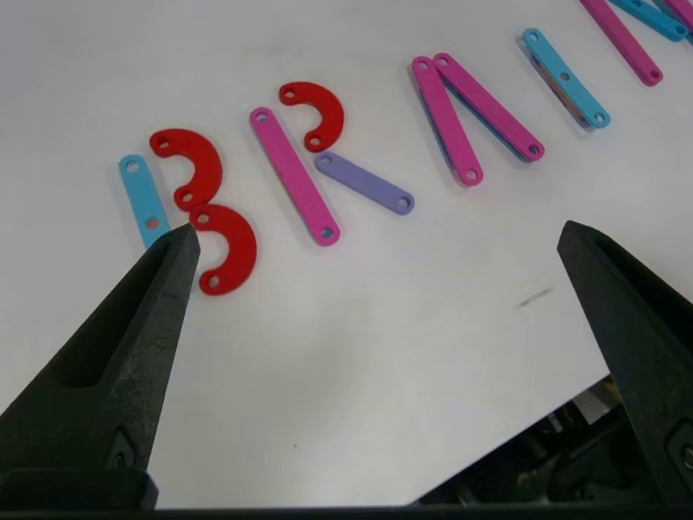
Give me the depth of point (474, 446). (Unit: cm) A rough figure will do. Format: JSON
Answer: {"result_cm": 32}
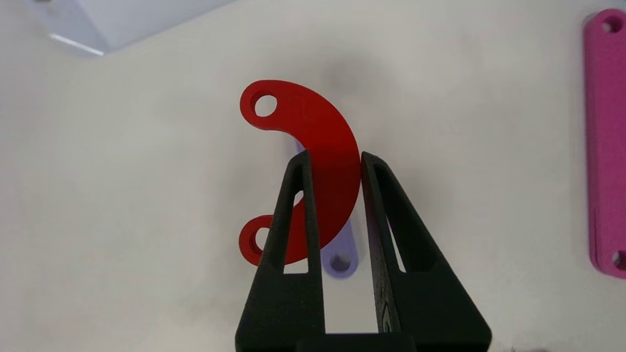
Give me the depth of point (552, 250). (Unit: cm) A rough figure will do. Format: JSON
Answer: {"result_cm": 16}
